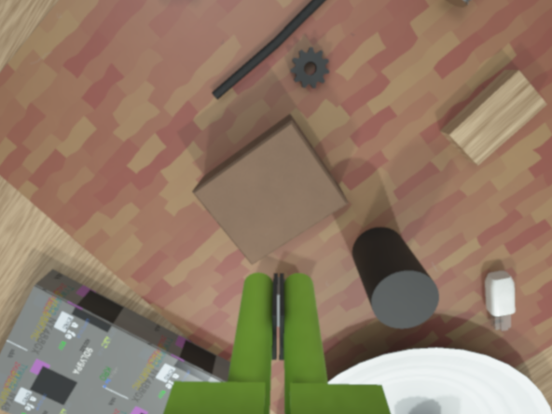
foreground pick, the plug @ <500, 298> vs the block @ <270, 190> ... the block
the cylinder @ <393, 279> distance from lens ... 220 millimeters
true distance the block @ <270, 190> to point <194, 164> ... 67 millimeters
the book @ <91, 363> depth ... 295 millimeters
estimated depth of point <281, 207> ... 234 millimeters
